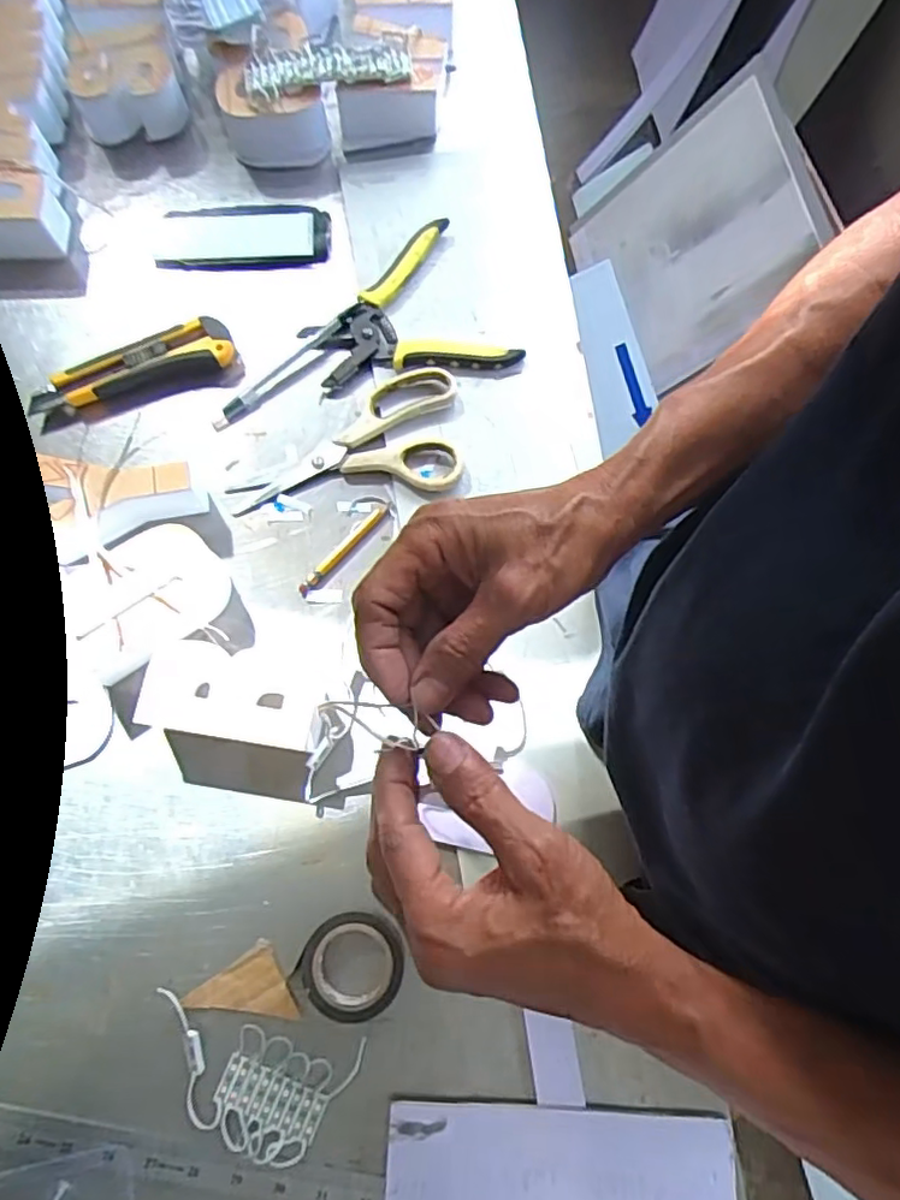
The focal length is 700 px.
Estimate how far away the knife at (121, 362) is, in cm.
54.6
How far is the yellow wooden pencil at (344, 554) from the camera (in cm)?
51.9
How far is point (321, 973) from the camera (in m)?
0.425
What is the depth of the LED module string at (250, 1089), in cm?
41.3
